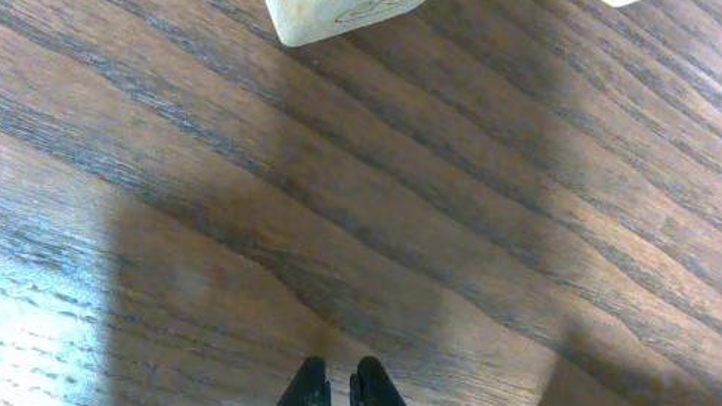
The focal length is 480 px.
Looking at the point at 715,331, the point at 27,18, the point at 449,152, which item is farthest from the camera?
the point at 715,331

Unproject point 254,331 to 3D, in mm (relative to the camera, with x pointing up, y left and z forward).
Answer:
(-26, 22, 96)

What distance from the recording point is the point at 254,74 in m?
0.09

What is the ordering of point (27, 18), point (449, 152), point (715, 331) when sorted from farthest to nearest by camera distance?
1. point (715, 331)
2. point (449, 152)
3. point (27, 18)

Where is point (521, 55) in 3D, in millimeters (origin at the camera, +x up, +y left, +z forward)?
(33, -35, 109)

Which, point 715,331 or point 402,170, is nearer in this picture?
point 402,170

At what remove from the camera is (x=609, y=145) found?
0.386 ft

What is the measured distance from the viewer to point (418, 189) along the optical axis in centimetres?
10.4

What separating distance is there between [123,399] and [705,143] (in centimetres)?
14.9

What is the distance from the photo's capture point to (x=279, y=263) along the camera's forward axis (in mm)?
97

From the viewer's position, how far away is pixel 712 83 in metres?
0.12

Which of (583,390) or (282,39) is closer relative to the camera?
(282,39)

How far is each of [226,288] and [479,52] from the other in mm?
73

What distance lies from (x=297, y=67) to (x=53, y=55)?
43 mm

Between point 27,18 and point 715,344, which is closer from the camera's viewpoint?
point 27,18

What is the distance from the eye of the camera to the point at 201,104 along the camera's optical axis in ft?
0.29

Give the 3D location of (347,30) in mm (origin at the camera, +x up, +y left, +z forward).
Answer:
(34, 3, 95)

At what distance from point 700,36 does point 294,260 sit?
0.11 meters

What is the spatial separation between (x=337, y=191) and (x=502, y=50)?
1.89 inches

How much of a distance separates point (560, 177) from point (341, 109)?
5.5 cm

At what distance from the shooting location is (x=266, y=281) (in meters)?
0.10

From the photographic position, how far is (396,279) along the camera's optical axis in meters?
0.10

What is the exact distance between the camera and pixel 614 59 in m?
0.12
